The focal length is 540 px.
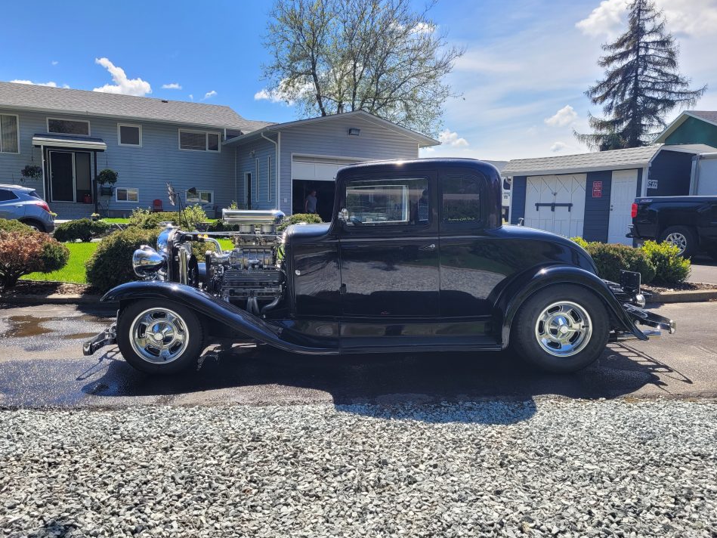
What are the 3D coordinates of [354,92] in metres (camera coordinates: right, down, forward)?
(-0.22, -10.16, 31.21)

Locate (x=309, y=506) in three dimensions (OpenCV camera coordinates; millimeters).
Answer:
(-236, 1141, 2588)

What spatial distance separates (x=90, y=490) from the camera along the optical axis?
2691mm

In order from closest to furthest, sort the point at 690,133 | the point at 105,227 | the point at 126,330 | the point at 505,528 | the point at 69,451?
the point at 505,528 → the point at 69,451 → the point at 126,330 → the point at 105,227 → the point at 690,133

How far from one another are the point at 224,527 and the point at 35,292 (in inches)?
302

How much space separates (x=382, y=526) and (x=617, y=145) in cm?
4305

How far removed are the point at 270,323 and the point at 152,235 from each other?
13.4 feet

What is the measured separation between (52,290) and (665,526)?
8891 millimetres

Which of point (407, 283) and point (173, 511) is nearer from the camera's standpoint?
point (173, 511)

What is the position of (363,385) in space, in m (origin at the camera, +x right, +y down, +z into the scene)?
(0.04, 0.99, 4.60)

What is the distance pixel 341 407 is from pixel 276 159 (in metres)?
17.8

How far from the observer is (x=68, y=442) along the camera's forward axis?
10.7 ft

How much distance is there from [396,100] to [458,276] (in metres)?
27.9

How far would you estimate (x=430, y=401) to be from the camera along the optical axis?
165 inches

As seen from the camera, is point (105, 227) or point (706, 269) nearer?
point (706, 269)

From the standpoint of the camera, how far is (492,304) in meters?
4.99

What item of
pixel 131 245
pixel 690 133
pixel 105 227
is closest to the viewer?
pixel 131 245

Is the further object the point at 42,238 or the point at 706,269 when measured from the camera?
the point at 706,269

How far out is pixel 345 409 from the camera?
3956 mm

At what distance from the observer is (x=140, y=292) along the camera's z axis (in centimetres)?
467

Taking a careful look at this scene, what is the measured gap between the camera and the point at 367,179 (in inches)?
199

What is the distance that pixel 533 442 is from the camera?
334cm

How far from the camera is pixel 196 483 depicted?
2.78 metres
